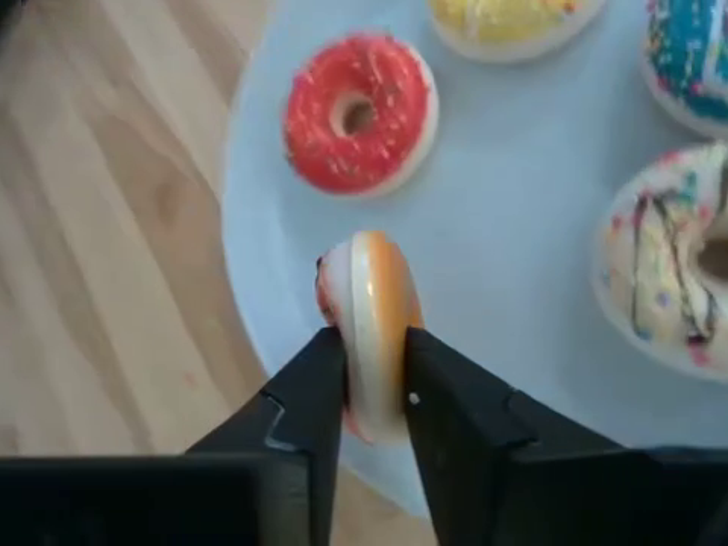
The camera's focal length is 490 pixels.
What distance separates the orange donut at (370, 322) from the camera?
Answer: 0.100 m.
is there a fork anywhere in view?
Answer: no, no fork in view
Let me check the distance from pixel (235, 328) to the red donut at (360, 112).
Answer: 0.090 m.
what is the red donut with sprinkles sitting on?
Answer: the light blue plate
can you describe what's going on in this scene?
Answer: a black gripper is holding a donut on its edge over a light blue plate on a striped wooden surface. a red donut with sprinkles is also on the plate, along with a white one with dark drizzle and parts of a yellow one and a blue one.
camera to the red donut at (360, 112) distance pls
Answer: 0.146 m.
